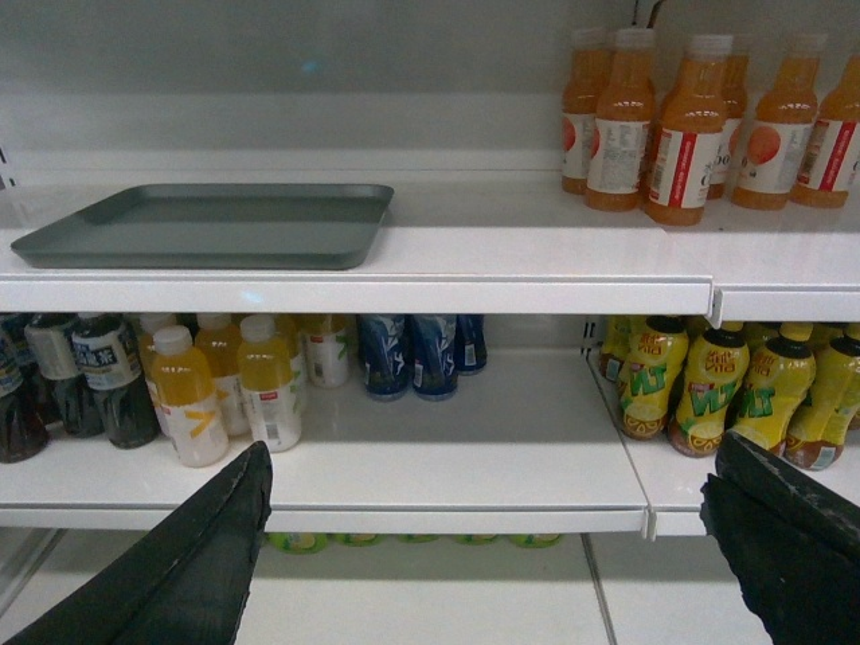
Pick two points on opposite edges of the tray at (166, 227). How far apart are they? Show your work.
Actual size: about 35.4 cm
Endpoints: (46, 227), (378, 227)
Size in the image = 378 - 46 = 332 px
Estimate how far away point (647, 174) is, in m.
0.679
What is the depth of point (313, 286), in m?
0.494
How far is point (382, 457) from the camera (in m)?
0.722
